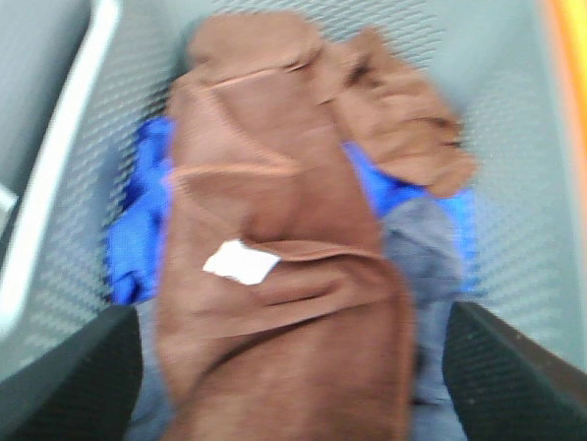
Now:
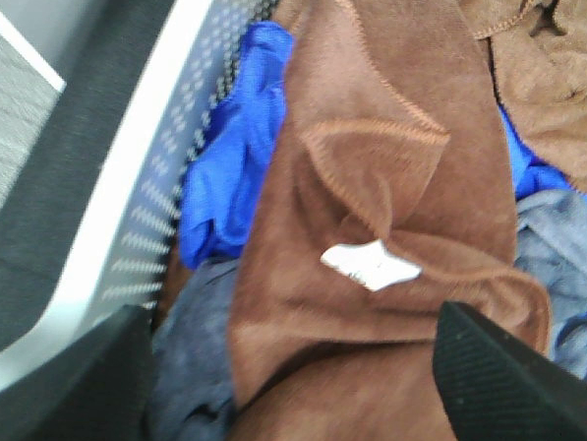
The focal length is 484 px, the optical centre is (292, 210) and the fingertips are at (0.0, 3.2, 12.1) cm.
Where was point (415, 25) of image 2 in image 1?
[269, 100]
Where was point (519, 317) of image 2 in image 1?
[381, 290]
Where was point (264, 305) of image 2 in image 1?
[179, 319]
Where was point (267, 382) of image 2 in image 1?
[196, 383]
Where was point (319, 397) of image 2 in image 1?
[231, 381]
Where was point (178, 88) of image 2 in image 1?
[71, 162]
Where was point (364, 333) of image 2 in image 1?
[260, 325]
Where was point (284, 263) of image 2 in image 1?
[190, 284]
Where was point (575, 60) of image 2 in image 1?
[398, 100]
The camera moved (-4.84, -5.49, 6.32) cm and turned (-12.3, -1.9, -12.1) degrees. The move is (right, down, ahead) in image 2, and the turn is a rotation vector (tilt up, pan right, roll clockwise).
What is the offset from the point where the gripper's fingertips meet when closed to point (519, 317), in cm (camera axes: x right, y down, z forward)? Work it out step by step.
Match in image 1: (381, 290)
Lens distortion: small
Without the rotation = (381, 290) rotated by (12.3, 1.9, 12.1) degrees = (388, 205)
Disparity in x = 388 - 519 = -131 px
Pixels from centre = 388 - 292 = 96 px
Depth = (focal length * move right - pixels from centre * move ahead) / disparity = (484 * (-4.84) - 96 * 6.32) / (-131) = (-2342.56 - 606.72) / (-131) = -2949.28 / (-131) = 22.5 cm
Right of the camera = (x - centre x) * depth / focal length = (519 - 292) * 22.5 / 484 = 10.6 cm
Down from the camera = (y - centre y) * depth / focal length = (317 - 210) * 22.5 / 484 = 5.0 cm
Offset = (right, down, depth) - fingertips = (10.6, 5.0, 22.5) - (0.0, 3.2, 12.1) = (10.6, 1.8, 10.4) cm
Would the fingertips close on that exact spot? no
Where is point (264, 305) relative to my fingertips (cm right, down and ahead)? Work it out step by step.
Match in image 1: (179, 319)
Lens distortion: small
Without the rotation = (179, 319) rotated by (12.3, 1.9, 12.1) degrees = (189, 190)
Disparity in y = 190 - 305 = -115 px
Pixels from centre = 190 - 210 = -20 px
Depth = (focal length * move down - pixels from centre * move ahead) / disparity = (484 * (-5.49) - (-20) * 6.32) / (-115) = (-2657.16 - (-126.4)) / (-115) = -2530.76 / (-115) = 22.0 cm
Right of the camera = (x - centre x) * depth / focal length = (264 - 292) * 22.0 / 484 = -1.3 cm
Down from the camera = (y - centre y) * depth / focal length = (305 - 210) * 22.0 / 484 = 4.3 cm
Offset = (right, down, depth) - fingertips = (-1.3, 4.3, 22.0) - (0.0, 3.2, 12.1) = (-1.3, 1.1, 9.9) cm
Would the fingertips close on that exact spot? no
